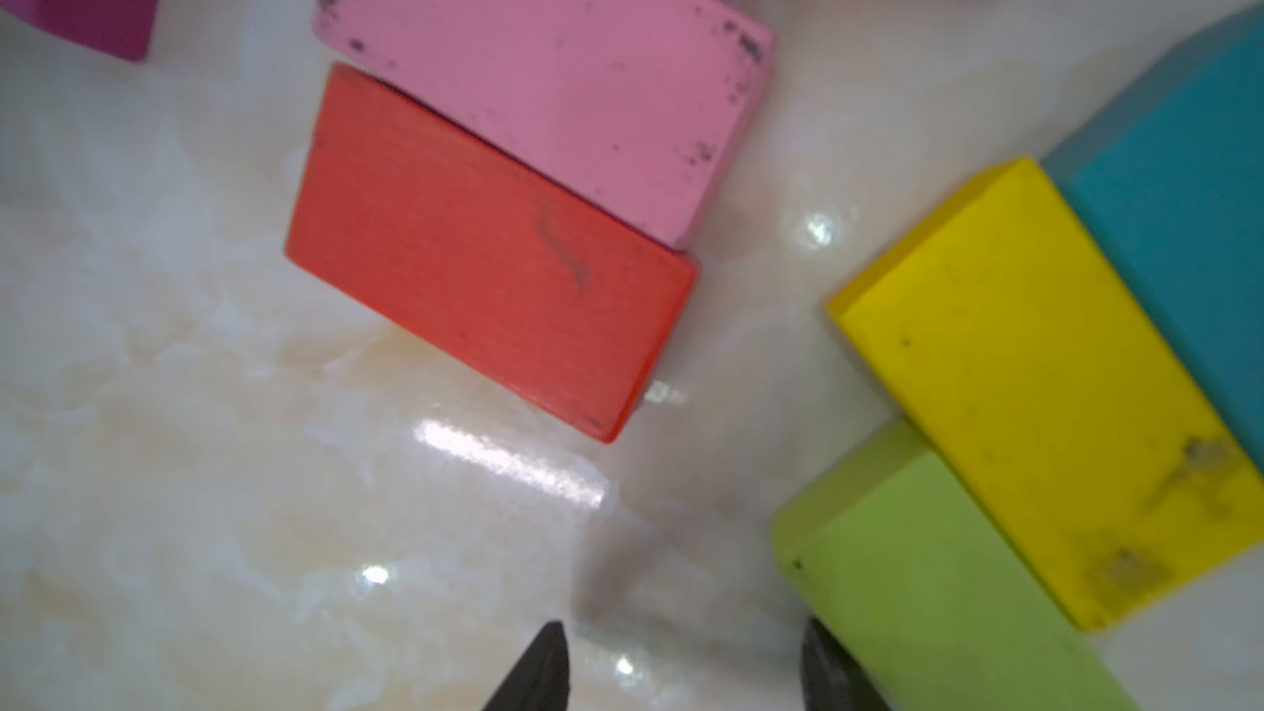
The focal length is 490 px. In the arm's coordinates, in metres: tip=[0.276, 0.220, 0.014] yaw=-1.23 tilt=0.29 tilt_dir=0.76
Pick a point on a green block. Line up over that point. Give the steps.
Green block: at (891, 551)
Going straight down, the gripper lands at: (690, 635)
Offset right in the picture ≈ 0.032 m
Offset up in the picture ≈ 0.030 m
Picture right, in the arm's axes = (cos(yaw), sin(yaw)) = (cos(-1.23), sin(-1.23)) = (0.334, -0.942)
Picture up, in the arm's axes = (-sin(yaw), cos(yaw)) = (0.942, 0.334)
Move = offset right × picture right + offset up × picture up = 0.032 × (0.334, -0.942) + 0.030 × (0.942, 0.334) = (0.039, -0.020) m
Goal = tip + move = (0.276, 0.220) + (0.039, -0.020) = (0.315, 0.200) m
Length of the move = √(0.039² + (-0.020)²) = 0.044 m
Lined up already (within 0.02 m)? 0.044 ≥ 0.02, so no
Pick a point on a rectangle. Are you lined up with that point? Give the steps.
Rectangle: at (430, 226)
Going straight down, the gripper lands at: (690, 635)
Offset right in the picture ≈ -0.037 m
Offset up in the picture ≈ 0.075 m
Picture right, in the arm's axes = (cos(yaw), sin(yaw)) = (cos(-1.23), sin(-1.23)) = (0.334, -0.942)
Picture up, in the arm's axes = (-sin(yaw), cos(yaw)) = (0.942, 0.334)
Move = offset right × picture right + offset up × picture up = -0.037 × (0.334, -0.942) + 0.075 × (0.942, 0.334) = (0.058, 0.060) m
Goal = tip + move = (0.276, 0.220) + (0.058, 0.060) = (0.334, 0.280) m
Length of the move = √(0.058² + 0.060²) = 0.083 m
Lined up (within 0.02 m)? 0.083 ≥ 0.02, so no
